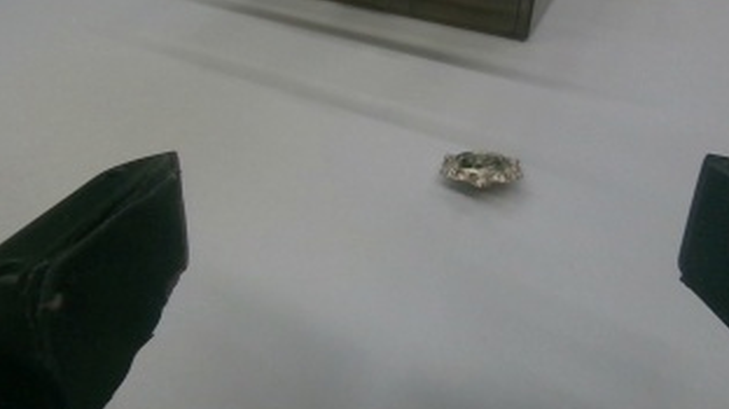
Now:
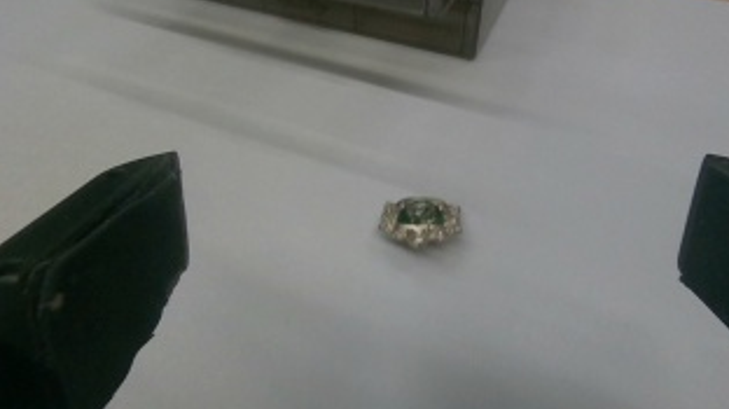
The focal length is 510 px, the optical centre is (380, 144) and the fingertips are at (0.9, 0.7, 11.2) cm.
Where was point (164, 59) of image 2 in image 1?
[231, 35]
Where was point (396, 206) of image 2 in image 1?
[456, 158]
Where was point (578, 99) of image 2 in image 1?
[630, 76]
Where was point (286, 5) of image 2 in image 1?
out of view
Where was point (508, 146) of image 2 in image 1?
[562, 113]
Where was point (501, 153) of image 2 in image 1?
[556, 118]
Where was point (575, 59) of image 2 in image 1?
[626, 42]
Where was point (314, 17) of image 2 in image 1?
[371, 2]
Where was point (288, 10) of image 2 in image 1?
out of view
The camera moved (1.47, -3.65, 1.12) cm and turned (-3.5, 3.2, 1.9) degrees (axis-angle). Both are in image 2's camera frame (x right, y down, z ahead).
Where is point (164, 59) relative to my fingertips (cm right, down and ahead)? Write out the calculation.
In image 1: (231, 35)
Lens distortion: small
With the camera's turn undone = (231, 35) rotated by (3.5, -3.2, -1.9) degrees = (193, 5)
Shift in y = 5 - 59 = -54 px
Pixels from centre = 5 - 144 = -139 px
Depth = (focal length * move down - pixels from centre * move ahead) / shift = (510 * (-3.65) - (-139) * 1.12) / (-54) = (-1861.5 - (-155.68)) / (-54) = -1705.82 / (-54) = 31.6 cm
Right of the camera = (x - centre x) * depth / focal length = (164 - 380) * 31.6 / 510 = -13.4 cm
Down from the camera = (y - centre y) * depth / focal length = (59 - 144) * 31.6 / 510 = -5.3 cm
From the fingertips = (right, down, depth) - fingertips = (-13.4, -5.3, 31.6) - (0.9, 0.7, 11.2) = (-14.3, -6.0, 20.4) cm
Between the fingers? no
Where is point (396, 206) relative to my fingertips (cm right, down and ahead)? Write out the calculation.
In image 1: (456, 158)
Lens distortion: small
With the camera's turn undone = (456, 158) rotated by (3.5, -3.2, -1.9) degrees = (427, 125)
Shift in y = 125 - 206 = -81 px
Pixels from centre = 125 - 144 = -19 px
Depth = (focal length * move down - pixels from centre * move ahead) / shift = (510 * (-3.65) - (-19) * 1.12) / (-81) = (-1861.5 - (-21.28)) / (-81) = -1840.22 / (-81) = 22.7 cm
Right of the camera = (x - centre x) * depth / focal length = (396 - 380) * 22.7 / 510 = 0.7 cm
Down from the camera = (y - centre y) * depth / focal length = (206 - 144) * 22.7 / 510 = 2.8 cm
From the fingertips = (right, down, depth) - fingertips = (0.7, 2.8, 22.7) - (0.9, 0.7, 11.2) = (-0.2, 2.1, 11.5) cm
Between the fingers? no
